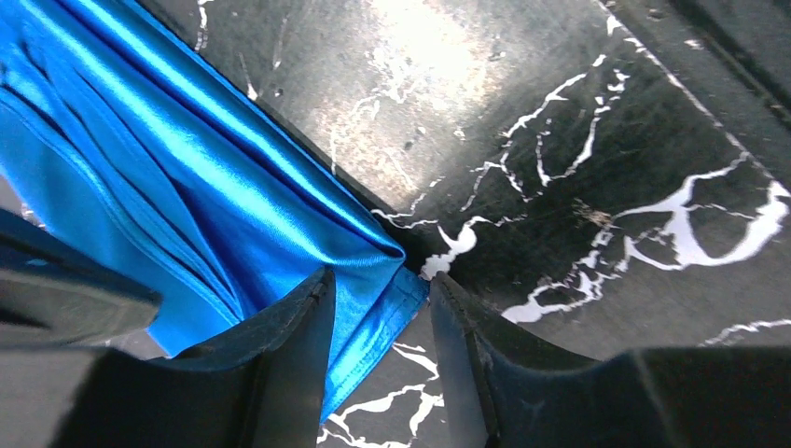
Q: left/right distance from the fingertips to the cloth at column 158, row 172
Measure in centimetres. Reply in plain English.
A: The left/right gap between the gripper fingers and the cloth measures 9.9 centimetres left.
Q: How far forward must the end effector still travel before its fingertips draw even with the cloth? Measure in centimetres. Reply in plain English.
A: In the pointing direction, the distance still to close between the jaws and the cloth is 4.9 centimetres.
